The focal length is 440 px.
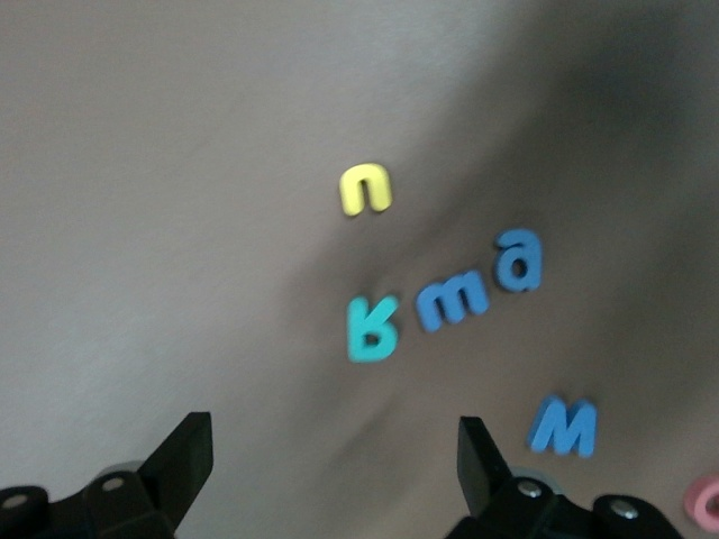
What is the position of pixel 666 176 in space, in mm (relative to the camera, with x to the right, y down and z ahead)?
(170, -55, 242)

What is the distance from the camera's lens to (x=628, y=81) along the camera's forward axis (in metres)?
0.23

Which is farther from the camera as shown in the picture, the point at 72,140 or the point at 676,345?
the point at 676,345

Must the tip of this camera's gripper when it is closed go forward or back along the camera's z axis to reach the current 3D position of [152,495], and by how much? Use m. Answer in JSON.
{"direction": "back", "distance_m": 0.053}

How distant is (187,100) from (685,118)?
0.877 feet

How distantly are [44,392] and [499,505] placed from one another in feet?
0.80

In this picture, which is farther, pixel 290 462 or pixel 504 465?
pixel 290 462

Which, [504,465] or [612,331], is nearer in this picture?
[504,465]

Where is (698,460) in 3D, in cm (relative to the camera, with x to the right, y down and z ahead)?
(20.9, 11.6, 26.9)

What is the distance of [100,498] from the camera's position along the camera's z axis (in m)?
0.10

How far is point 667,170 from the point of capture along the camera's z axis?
0.24 m

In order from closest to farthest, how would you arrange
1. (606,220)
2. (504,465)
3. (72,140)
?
(504,465), (72,140), (606,220)

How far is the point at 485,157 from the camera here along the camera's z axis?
0.23 m

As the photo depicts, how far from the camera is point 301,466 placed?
249 mm

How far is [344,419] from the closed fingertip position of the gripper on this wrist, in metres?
0.09

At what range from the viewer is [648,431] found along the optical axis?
0.26m

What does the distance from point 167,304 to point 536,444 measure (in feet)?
0.73

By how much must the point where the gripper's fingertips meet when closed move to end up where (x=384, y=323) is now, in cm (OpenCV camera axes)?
(2.2, -3.6, 7.0)

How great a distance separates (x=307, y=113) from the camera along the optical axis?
0.22 m

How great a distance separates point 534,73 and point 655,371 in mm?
187

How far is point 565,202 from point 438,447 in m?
0.16

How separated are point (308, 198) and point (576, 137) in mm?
149

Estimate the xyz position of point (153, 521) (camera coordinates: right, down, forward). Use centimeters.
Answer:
(-4.1, 4.9, 8.5)

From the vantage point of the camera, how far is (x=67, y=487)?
9.45 inches

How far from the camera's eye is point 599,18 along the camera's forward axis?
8.95 inches

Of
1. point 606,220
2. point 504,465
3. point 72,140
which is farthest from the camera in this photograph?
point 606,220

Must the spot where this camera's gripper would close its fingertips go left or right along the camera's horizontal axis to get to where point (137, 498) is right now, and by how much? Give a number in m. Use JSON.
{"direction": "left", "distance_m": 0.042}
